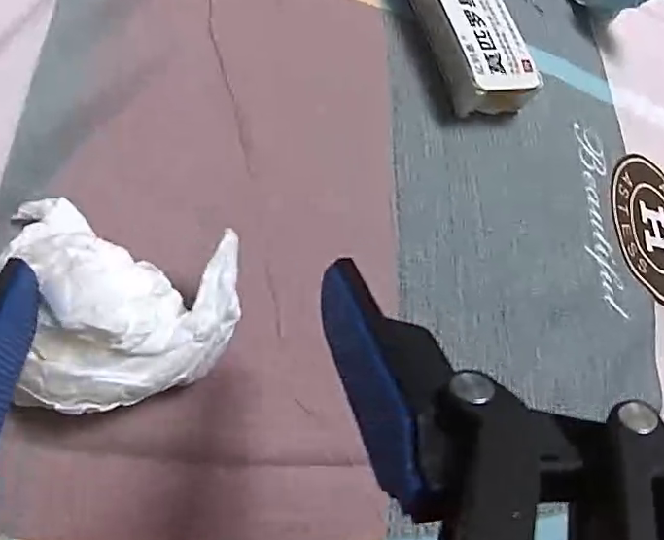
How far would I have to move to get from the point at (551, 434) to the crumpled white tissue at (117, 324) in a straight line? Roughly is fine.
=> Approximately 85 mm.
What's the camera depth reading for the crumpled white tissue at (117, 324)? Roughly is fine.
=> Its depth is about 117 mm.
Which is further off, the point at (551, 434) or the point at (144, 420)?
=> Probably the point at (144, 420).
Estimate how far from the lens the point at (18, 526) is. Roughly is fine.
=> About 119 mm.
